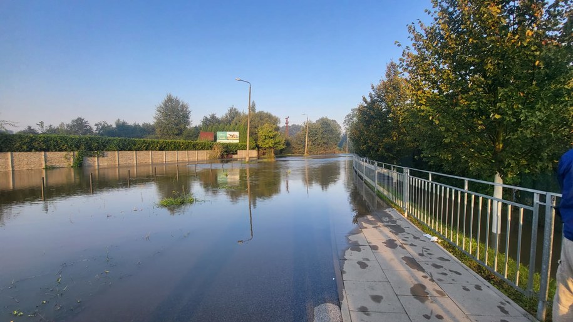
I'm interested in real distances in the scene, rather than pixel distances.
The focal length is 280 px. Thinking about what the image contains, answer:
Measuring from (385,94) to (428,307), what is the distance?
13.6 m

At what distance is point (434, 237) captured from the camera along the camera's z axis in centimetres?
522

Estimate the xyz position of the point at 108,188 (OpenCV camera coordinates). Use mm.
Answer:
(-7999, 1253, 12664)

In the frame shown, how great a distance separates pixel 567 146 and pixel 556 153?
25 centimetres

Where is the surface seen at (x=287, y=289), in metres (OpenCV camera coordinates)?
(0.01, 1.62, 3.57)

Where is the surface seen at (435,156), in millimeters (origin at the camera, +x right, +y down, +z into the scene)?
(3416, -108, 6453)

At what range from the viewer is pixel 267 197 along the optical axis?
1012 cm

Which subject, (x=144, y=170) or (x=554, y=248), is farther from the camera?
(x=144, y=170)

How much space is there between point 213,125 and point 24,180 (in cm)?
5748

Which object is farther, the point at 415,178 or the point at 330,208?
the point at 330,208

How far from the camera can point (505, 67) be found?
4609mm

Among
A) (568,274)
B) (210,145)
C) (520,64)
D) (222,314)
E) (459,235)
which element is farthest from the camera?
(210,145)

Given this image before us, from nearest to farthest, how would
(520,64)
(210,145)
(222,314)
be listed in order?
(222,314), (520,64), (210,145)

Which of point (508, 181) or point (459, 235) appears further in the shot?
point (508, 181)

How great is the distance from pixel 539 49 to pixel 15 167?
33856 mm

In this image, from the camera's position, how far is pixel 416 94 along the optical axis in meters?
5.95

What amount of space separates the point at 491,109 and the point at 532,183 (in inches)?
220

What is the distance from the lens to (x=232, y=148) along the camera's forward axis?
164ft

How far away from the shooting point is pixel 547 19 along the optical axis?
4.44m

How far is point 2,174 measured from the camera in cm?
2081

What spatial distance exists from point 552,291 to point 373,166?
8433 mm

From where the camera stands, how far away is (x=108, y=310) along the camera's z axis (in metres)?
3.14

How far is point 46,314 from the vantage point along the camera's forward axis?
10.2ft
